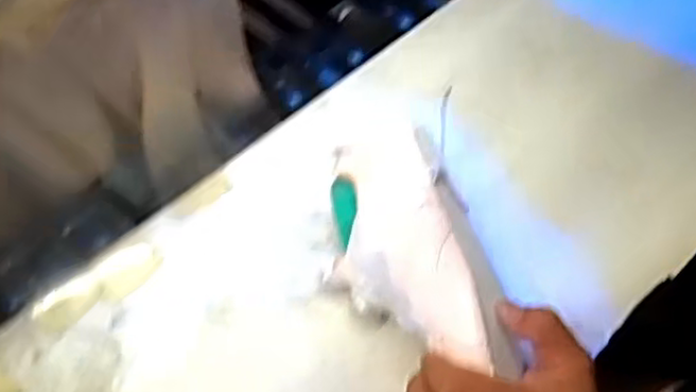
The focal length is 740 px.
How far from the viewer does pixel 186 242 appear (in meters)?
0.55

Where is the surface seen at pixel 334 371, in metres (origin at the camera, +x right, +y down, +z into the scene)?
(-0.008, 0.113, 0.482)

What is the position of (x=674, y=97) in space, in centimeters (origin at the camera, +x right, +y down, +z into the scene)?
(26.3, -7.9, 58.6)

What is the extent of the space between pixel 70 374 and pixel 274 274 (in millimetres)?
146

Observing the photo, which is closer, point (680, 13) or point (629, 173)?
point (629, 173)

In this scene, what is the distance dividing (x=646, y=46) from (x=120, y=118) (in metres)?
0.43

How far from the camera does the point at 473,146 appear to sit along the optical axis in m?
0.57

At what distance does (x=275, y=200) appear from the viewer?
56.4 cm

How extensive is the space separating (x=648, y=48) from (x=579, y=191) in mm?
165

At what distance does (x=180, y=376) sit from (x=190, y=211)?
0.437 ft

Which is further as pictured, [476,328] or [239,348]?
[239,348]

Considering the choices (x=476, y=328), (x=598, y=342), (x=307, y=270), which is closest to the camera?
(x=476, y=328)

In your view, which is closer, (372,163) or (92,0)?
(92,0)

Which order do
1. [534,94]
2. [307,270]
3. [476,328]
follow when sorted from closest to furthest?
1. [476,328]
2. [307,270]
3. [534,94]

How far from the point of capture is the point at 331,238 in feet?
1.76

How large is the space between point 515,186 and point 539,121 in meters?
0.07

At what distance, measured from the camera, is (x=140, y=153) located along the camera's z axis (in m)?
0.54

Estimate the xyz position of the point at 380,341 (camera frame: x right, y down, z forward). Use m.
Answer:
(0.022, 0.096, 0.493)

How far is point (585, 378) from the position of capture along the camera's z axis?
16.37 inches

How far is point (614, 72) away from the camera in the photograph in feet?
1.98

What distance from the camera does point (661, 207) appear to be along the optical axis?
525 millimetres

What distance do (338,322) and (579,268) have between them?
16.7cm

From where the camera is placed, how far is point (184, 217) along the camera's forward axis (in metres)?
0.56
